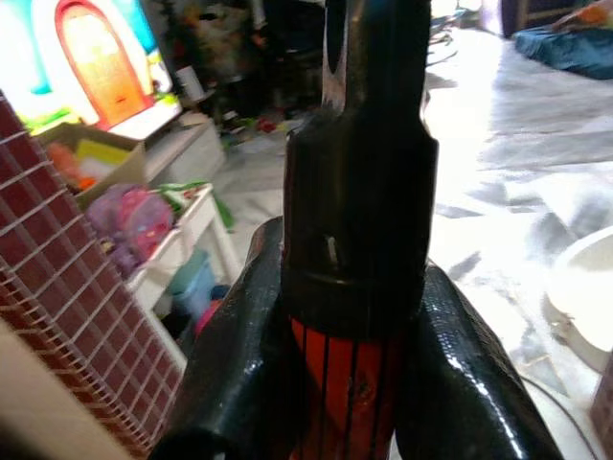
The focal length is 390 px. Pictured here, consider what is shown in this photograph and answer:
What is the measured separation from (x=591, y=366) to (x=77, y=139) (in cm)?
136.2

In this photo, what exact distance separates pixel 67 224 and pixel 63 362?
21.4 centimetres

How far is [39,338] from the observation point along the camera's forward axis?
22.46 inches

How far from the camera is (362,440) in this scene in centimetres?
6.5

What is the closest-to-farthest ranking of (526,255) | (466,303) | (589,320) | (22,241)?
(466,303)
(22,241)
(589,320)
(526,255)

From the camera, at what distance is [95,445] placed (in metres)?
0.791

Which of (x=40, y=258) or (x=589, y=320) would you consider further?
(x=589, y=320)

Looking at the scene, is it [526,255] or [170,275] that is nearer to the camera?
[170,275]

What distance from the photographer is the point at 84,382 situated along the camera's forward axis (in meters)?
0.622

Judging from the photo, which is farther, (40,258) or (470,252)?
(470,252)

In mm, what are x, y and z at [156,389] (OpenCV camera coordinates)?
(-303, 318, 785)

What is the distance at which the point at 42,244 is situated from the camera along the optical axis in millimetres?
575

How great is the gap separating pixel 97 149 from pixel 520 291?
1204 mm

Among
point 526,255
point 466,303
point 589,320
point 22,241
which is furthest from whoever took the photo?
point 526,255

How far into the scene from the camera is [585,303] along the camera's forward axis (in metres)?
0.886

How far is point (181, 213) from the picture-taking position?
3.353 feet

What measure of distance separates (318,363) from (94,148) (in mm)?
1180

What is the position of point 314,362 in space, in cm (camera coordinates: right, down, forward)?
(0.1, 2.0, 6.1)

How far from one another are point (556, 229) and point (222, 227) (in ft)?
3.345

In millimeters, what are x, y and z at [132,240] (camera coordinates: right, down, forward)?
(-387, 19, 864)

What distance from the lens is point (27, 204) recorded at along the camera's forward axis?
0.561 meters

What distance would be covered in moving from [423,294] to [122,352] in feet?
2.495

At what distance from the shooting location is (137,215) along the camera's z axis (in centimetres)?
88.7
